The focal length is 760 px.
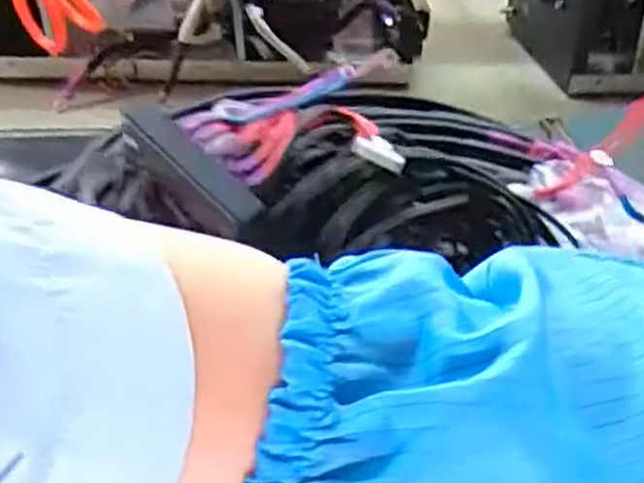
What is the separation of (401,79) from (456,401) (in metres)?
0.893

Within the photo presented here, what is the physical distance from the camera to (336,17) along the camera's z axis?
1029mm

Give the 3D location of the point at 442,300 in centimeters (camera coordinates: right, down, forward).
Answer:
(2.8, 1.4, 17.4)

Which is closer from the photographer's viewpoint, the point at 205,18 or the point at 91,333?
the point at 91,333

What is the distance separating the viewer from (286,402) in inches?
6.44

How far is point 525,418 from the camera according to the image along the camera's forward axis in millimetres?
154

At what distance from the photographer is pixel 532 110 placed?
1.001 metres

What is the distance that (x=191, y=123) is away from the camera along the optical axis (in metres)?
0.457

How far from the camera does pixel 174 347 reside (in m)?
0.164

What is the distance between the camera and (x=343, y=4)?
101.9cm

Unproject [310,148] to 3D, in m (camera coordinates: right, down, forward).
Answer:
(-0.005, -0.054, 0.469)

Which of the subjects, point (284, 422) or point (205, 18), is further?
point (205, 18)

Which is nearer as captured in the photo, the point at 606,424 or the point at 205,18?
the point at 606,424

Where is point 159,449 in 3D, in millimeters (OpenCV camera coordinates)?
(-32, 42, 155)

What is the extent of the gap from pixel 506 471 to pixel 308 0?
937mm

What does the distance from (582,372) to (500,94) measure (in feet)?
2.884

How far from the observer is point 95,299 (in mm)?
156

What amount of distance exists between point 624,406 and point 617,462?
0.014 metres

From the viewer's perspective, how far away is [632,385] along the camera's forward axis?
0.572 feet

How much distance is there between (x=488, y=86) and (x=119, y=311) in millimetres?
927
